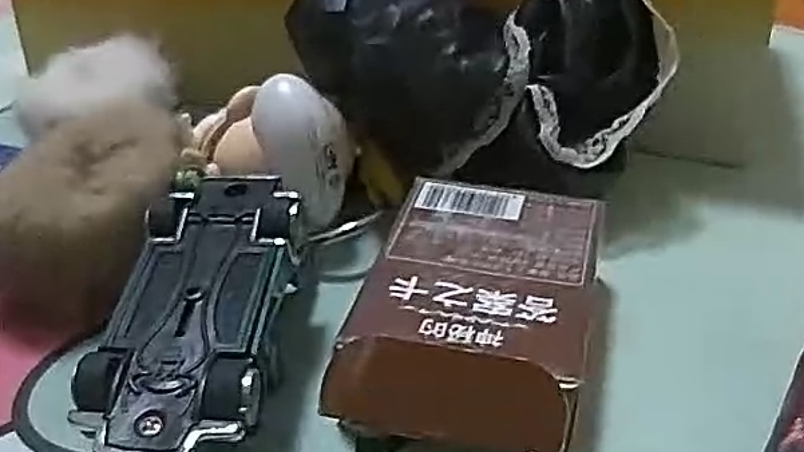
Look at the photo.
**Question:** Trimming the image upward from its lower edge, which of the fluffy white pompom toy or the dark toy car is the last to be trimmed off? Answer in JSON.
**Answer:** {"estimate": "the fluffy white pompom toy"}

**Question:** Reading the picture as a north-up map, is the fluffy white pompom toy further north than the dark toy car? Answer in JSON.
**Answer:** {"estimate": "yes"}

